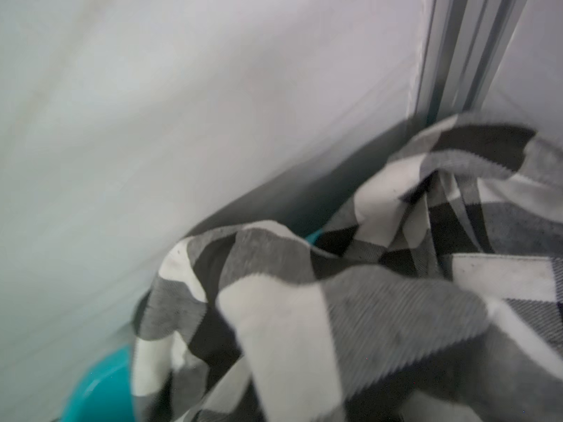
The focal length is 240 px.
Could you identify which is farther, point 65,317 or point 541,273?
point 65,317

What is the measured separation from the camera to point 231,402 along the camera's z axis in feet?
0.206

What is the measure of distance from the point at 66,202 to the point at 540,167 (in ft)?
0.749

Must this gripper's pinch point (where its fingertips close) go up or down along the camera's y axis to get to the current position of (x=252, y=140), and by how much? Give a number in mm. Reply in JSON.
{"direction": "up", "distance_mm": 88}

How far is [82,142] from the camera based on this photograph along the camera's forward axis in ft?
0.327

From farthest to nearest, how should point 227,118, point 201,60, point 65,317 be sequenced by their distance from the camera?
point 65,317 → point 227,118 → point 201,60

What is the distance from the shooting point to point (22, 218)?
0.111 metres

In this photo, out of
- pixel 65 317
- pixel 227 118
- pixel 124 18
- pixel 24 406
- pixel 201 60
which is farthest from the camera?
pixel 24 406

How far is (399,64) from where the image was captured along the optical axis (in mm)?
154

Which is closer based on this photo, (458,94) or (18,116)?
(18,116)

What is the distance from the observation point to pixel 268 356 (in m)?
0.059

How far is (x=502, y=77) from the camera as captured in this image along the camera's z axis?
0.149 meters

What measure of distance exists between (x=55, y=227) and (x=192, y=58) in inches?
3.85

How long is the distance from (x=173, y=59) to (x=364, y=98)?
0.121 m

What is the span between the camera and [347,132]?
17.6cm

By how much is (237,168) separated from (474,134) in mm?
150

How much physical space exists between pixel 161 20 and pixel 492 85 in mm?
206

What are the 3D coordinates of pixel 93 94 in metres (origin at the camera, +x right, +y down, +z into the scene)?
(-0.068, -0.040, 0.090)

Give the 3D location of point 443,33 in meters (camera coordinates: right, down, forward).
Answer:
(0.109, -0.111, 0.148)

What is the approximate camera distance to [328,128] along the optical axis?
164mm

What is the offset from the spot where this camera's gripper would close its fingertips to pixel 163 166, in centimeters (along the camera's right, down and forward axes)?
(-6.5, -6.9, 2.9)

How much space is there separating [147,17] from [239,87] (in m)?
0.042

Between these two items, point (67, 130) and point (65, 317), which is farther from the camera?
point (65, 317)

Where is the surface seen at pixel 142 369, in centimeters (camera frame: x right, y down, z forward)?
(-8.1, 8.8, 14.8)

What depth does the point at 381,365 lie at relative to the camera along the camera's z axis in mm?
52

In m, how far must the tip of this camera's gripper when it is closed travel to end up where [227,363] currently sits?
0.062

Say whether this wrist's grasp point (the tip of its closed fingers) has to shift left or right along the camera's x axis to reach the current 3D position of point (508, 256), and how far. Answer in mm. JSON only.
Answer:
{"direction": "right", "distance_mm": 113}
